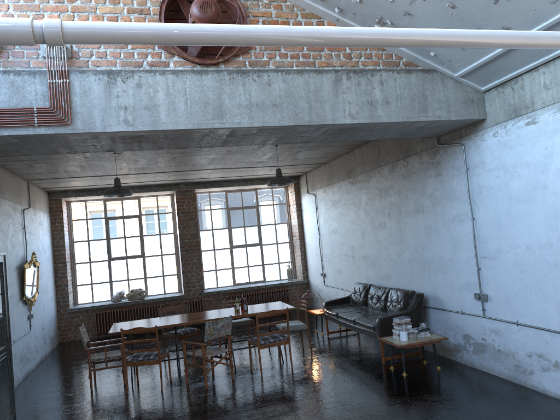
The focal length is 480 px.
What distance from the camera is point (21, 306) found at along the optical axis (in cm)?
918

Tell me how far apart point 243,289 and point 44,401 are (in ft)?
22.3

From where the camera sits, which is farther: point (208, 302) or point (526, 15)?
point (208, 302)

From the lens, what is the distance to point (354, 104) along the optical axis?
19.3 ft

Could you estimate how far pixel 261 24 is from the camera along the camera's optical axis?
5.76 m

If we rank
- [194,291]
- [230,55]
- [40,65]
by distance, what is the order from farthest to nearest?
1. [194,291]
2. [230,55]
3. [40,65]

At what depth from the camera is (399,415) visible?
217 inches

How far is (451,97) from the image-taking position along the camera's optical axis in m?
6.23

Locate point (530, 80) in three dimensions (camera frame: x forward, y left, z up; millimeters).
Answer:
(5581, -2886, 1488)

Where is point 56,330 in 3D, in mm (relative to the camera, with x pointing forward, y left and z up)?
(12205, 5622, -3021)

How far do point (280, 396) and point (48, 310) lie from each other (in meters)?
7.40

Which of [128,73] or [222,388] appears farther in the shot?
[222,388]

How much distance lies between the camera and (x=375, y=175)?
9552 mm

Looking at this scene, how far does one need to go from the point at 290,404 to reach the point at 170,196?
9088mm

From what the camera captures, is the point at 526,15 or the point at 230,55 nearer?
the point at 526,15

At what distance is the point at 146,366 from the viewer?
9.02 metres

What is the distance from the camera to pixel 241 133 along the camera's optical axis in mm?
5833

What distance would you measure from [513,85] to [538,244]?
6.34 ft

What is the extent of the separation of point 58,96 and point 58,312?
9061 mm

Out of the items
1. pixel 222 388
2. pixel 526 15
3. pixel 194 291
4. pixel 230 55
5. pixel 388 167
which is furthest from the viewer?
pixel 194 291

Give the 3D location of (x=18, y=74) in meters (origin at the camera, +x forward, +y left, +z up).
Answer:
(4.93, 2.66, 1.38)

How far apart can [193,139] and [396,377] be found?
4340 mm

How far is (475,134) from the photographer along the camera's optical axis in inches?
259
